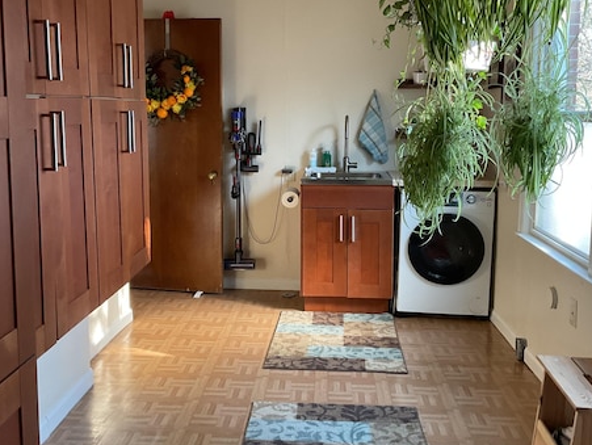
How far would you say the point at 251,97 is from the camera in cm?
494

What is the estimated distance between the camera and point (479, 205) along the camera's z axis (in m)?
4.29

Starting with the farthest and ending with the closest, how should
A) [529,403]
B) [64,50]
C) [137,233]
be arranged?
1. [529,403]
2. [137,233]
3. [64,50]

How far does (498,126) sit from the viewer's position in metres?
2.54

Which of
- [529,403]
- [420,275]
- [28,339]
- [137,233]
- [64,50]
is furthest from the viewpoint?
[420,275]

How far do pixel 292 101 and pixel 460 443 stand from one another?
291 centimetres

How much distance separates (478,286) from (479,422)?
5.01 ft

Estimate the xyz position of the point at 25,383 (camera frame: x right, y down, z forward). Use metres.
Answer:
(-0.59, 0.35, 1.42)

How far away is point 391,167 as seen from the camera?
4978 mm

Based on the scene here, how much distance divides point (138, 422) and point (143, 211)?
1.03 metres

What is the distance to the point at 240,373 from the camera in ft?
11.4

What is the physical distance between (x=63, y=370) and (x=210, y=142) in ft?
7.37

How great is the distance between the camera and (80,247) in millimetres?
1867

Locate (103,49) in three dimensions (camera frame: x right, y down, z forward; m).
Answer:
(-0.59, -0.53, 2.00)

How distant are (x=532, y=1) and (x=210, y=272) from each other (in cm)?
348

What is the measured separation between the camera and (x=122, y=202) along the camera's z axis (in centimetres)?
223

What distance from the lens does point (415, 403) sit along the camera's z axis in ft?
10.3

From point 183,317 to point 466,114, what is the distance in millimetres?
2619

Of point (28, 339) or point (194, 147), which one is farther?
point (194, 147)

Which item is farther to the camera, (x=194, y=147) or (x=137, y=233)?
(x=194, y=147)

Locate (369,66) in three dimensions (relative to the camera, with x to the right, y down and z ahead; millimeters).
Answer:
(544, -1159, 4873)

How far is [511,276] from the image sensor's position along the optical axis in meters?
4.01
